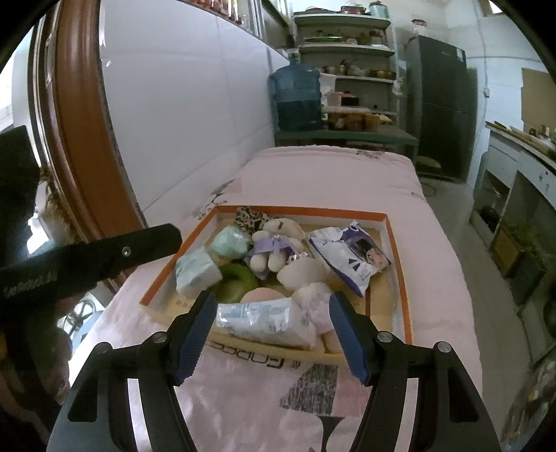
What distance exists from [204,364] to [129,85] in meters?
0.44

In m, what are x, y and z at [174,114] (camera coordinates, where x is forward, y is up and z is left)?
(0.372, 0.267, 0.215)

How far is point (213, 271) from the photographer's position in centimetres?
23.1

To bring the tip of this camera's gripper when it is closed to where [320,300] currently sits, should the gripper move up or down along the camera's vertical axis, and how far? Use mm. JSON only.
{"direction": "down", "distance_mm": 22}

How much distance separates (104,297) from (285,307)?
2.087ft

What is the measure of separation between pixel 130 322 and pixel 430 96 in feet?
7.82

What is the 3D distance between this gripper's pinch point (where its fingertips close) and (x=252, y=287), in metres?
0.11

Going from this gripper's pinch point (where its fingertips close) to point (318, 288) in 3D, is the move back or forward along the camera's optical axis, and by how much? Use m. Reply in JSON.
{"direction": "forward", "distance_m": 0.074}

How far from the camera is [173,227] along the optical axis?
0.392 ft

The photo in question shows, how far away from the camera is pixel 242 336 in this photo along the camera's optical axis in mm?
173

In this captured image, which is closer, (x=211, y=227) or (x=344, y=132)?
(x=211, y=227)

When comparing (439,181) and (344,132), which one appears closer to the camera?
(344,132)

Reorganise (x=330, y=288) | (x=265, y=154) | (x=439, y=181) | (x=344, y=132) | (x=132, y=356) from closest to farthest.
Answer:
1. (x=132, y=356)
2. (x=330, y=288)
3. (x=265, y=154)
4. (x=344, y=132)
5. (x=439, y=181)

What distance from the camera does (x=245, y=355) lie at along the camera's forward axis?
193 millimetres

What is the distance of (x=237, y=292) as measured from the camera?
0.25m

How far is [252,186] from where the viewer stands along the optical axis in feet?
1.66

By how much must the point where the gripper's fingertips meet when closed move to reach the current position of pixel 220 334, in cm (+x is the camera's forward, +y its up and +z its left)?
(5.5, -5.4, 5.2)

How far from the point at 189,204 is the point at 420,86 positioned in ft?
7.05

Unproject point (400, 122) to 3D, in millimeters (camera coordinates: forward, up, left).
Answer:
(1697, 1188, -1291)

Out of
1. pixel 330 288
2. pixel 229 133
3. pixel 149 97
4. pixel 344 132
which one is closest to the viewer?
pixel 330 288

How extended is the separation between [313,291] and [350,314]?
10.9cm

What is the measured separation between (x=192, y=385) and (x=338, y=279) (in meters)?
0.19

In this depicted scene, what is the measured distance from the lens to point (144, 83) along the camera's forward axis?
266 millimetres

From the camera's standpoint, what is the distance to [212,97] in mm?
492

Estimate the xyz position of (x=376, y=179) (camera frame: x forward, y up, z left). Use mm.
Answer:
(479, 146, -254)

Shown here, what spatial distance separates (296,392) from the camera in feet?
0.52

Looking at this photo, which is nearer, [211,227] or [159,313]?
[159,313]
